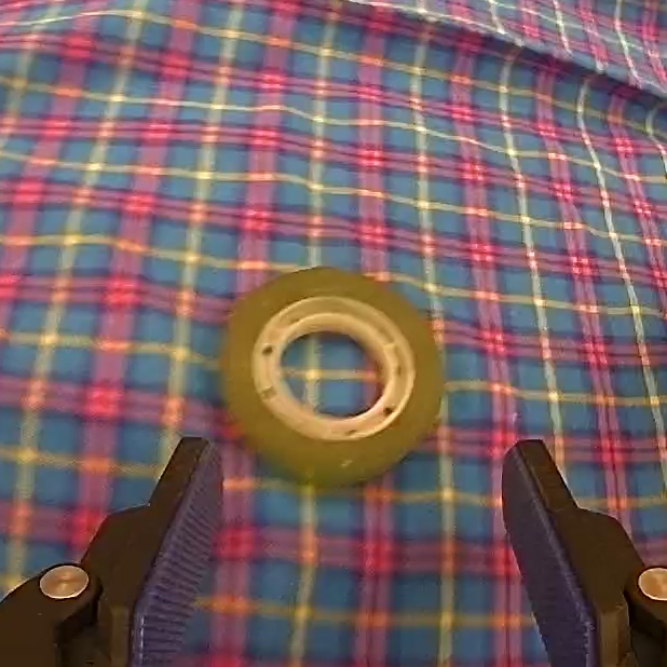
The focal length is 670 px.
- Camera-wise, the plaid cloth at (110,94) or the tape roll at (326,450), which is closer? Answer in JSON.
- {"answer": "tape roll"}
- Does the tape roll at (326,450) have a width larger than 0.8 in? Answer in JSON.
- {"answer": true}
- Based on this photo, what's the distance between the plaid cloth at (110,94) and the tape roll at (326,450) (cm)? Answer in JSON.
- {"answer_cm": 12.0}
